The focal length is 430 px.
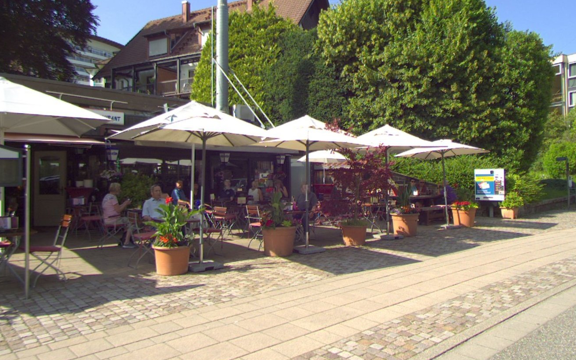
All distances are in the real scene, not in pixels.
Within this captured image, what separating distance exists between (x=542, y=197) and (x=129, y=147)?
14919 mm

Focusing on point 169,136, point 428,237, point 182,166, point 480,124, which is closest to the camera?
point 169,136

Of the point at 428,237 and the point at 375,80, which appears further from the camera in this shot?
the point at 375,80

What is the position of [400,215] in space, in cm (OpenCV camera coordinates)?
(267, 81, 1035)

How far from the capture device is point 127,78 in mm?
34483

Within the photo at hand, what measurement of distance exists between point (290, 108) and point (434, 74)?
20.5 feet

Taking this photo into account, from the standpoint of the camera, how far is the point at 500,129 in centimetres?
1697

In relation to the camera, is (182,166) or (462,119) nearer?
(462,119)

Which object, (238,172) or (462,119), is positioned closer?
(462,119)

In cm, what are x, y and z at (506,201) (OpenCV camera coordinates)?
(717, 68, 1433)

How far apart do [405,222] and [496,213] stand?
6.27 metres

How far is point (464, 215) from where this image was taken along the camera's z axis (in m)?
12.1

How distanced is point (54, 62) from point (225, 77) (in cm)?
1907

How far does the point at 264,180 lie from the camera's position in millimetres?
14839

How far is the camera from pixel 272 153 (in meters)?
14.9

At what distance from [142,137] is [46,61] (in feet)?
108

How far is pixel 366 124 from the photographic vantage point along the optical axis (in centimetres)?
1860

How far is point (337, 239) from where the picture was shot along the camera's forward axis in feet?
32.4

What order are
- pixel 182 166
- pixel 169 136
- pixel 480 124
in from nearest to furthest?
1. pixel 169 136
2. pixel 480 124
3. pixel 182 166

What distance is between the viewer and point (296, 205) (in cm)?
902

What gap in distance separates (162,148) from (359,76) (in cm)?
933

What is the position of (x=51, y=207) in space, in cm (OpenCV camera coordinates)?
(-667, 74, 1224)

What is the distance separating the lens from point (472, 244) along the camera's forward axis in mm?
8951
